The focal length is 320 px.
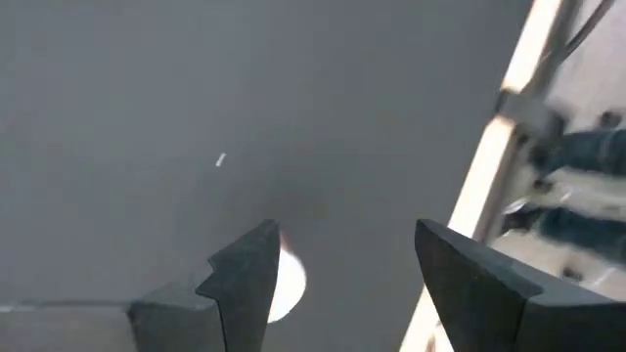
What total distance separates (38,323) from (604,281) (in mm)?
351

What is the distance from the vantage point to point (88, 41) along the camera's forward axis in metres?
0.167

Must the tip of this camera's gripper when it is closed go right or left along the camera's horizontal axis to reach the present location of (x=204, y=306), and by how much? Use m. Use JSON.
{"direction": "left", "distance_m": 0.029}

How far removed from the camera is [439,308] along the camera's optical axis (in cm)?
8.8

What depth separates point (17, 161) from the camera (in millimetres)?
164

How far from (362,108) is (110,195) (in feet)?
0.514

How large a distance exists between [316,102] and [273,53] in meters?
0.038

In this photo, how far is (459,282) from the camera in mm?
77

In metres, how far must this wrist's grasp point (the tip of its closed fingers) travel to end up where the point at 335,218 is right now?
0.095

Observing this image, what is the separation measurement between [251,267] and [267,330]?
0.482 feet

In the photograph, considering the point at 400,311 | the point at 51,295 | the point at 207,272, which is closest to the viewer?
the point at 207,272

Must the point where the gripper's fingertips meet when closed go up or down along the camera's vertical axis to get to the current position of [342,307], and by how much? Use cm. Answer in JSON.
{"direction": "down", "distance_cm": 6.6}

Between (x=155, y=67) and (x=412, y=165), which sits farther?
(x=412, y=165)

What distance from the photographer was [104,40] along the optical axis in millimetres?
168

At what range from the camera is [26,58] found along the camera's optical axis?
162 millimetres

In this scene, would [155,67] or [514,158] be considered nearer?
[155,67]

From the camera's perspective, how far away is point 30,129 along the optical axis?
0.539ft

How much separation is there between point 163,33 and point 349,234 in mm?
162

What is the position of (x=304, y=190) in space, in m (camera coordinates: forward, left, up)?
(0.199, 0.007, -0.007)

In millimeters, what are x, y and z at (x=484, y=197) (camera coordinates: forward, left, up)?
(227, -122, -13)

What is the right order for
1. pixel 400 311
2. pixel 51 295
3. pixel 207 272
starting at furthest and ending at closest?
1. pixel 400 311
2. pixel 51 295
3. pixel 207 272

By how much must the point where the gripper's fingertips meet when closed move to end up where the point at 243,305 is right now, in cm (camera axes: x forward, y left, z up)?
(-3.9, 2.6, -0.9)

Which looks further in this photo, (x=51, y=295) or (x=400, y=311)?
(x=400, y=311)

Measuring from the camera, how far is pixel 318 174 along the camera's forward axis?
0.200 m

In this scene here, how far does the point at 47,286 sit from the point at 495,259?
217 mm

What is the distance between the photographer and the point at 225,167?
187 millimetres

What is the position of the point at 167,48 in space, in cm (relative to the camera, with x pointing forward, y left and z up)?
(17.5, 8.3, 7.3)
